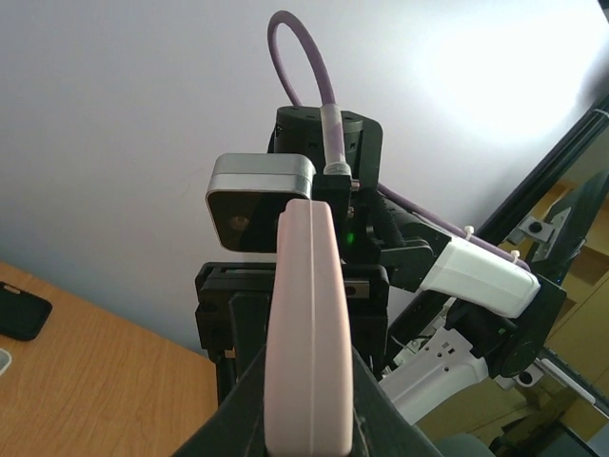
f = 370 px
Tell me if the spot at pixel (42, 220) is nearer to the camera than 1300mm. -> Yep.
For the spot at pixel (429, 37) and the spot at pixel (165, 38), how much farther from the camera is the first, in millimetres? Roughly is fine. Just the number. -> 81
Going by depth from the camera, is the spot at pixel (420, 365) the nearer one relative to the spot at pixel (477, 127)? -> Yep.
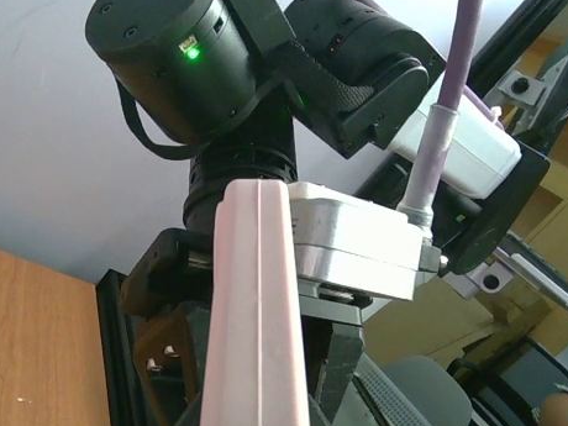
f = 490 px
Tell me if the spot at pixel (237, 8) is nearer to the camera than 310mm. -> Yep.
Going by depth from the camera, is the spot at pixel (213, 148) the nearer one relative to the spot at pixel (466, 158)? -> Yep.
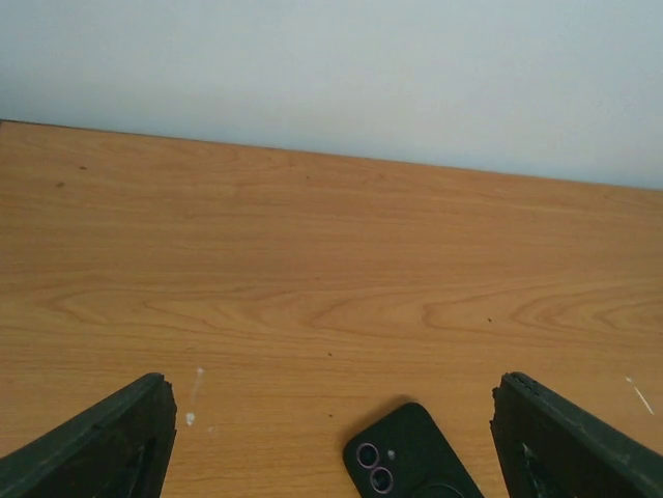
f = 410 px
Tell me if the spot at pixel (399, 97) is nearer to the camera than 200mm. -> Nope.
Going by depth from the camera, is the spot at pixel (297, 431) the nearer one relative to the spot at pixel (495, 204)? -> Yep.
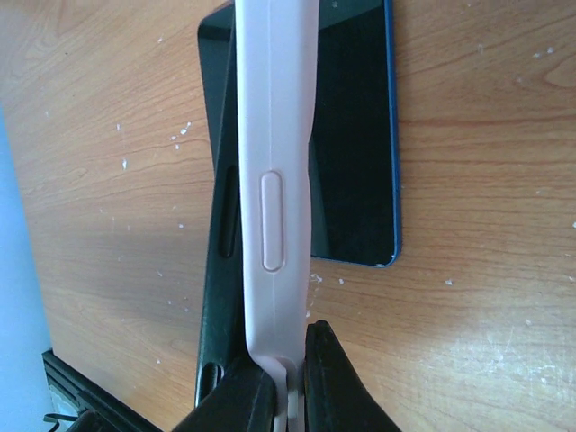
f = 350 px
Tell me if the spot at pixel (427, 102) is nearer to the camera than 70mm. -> Nope.
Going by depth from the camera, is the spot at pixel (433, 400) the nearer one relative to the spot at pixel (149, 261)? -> Yep.
